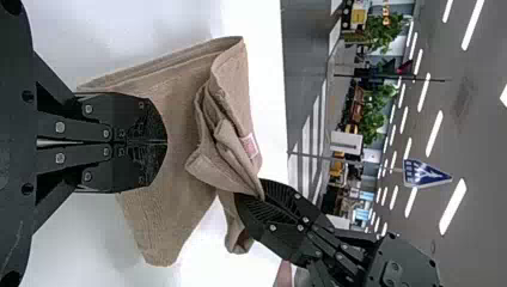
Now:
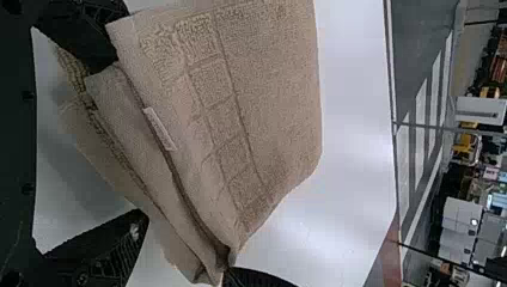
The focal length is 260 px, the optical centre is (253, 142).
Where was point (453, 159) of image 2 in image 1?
[330, 182]
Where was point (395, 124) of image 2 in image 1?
[287, 153]
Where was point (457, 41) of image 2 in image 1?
[329, 87]
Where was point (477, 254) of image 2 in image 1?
hidden
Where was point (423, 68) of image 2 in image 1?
[307, 107]
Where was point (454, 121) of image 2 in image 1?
[329, 151]
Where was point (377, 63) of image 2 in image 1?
[277, 114]
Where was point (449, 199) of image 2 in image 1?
[327, 216]
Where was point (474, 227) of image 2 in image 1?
hidden
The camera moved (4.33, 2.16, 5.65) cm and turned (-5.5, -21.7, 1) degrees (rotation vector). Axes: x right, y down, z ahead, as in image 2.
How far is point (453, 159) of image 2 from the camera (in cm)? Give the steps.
In image 1: (330, 182)
Lens distortion: small
With the camera's turn undone = (330, 182) rotated by (5.5, 21.7, -1) degrees = (457, 160)
Shift in x = 457 - 453 = 4 px, too small to triangulate
Depth ≈ 725.0 cm
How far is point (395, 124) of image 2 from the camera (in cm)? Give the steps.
In image 1: (287, 153)
Lens distortion: small
With the camera's turn undone = (287, 153) rotated by (5.5, 21.7, -1) degrees = (398, 126)
Shift in x = 398 - 395 = 3 px, too small to triangulate
Depth ≈ 327.0 cm
